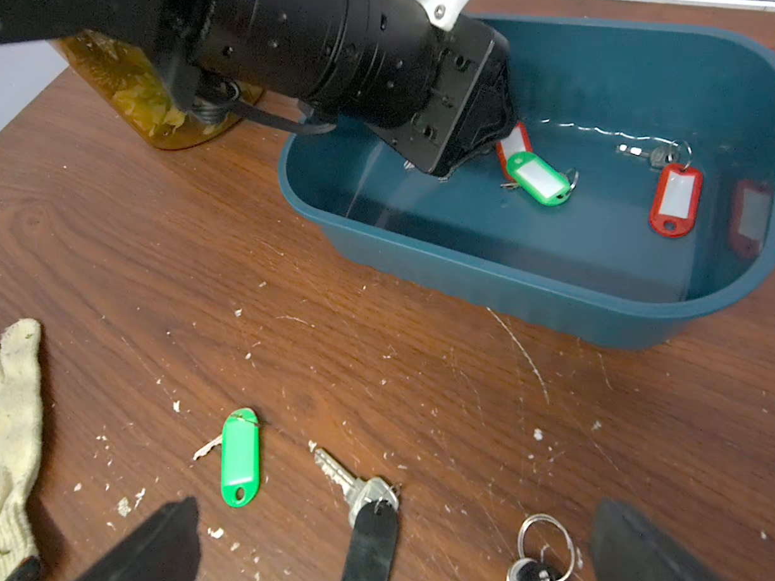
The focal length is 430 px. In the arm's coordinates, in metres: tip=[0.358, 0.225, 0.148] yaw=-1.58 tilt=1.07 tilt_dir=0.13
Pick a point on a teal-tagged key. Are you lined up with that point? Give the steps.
Teal-tagged key: pixel (238, 448)
Going straight down, the gripper lands at: (446, 562)
Error right in the image ≈ -0.116 m
Error up in the image ≈ 0.054 m
Image right, in the arm's axes = (cos(yaw), sin(yaw)) = (cos(-1.58), sin(-1.58)) = (-0.009, -1.000)
Image up, in the arm's axes = (-sin(yaw), cos(yaw)) = (1.000, -0.009)
Move = error right × image right + error up × image up = -0.116 × (-0.009, -1.000) + 0.054 × (1.000, -0.009) = (0.055, 0.116) m
Goal = tip + move = (0.358, 0.225) + (0.055, 0.116) = (0.413, 0.341) m
Distance to move = √(0.055² + 0.116²) = 0.128 m
Lined up (within 0.02 m)? 0.128 ≥ 0.02, so no
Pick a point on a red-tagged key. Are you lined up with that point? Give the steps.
Red-tagged key: pixel (677, 198)
Going straight down, the gripper lands at: (446, 562)
Error right in the image ≈ 0.151 m
Error up in the image ≈ 0.168 m
Image right, in the arm's axes = (cos(yaw), sin(yaw)) = (cos(-1.58), sin(-1.58)) = (-0.009, -1.000)
Image up, in the arm's axes = (-sin(yaw), cos(yaw)) = (1.000, -0.009)
Move = error right × image right + error up × image up = 0.151 × (-0.009, -1.000) + 0.168 × (1.000, -0.009) = (0.167, -0.153) m
Goal = tip + move = (0.358, 0.225) + (0.167, -0.153) = (0.525, 0.072) m
Distance to move = √(0.167² + (-0.153)²) = 0.226 m
Lined up (within 0.02 m)? 0.226 ≥ 0.02, so no
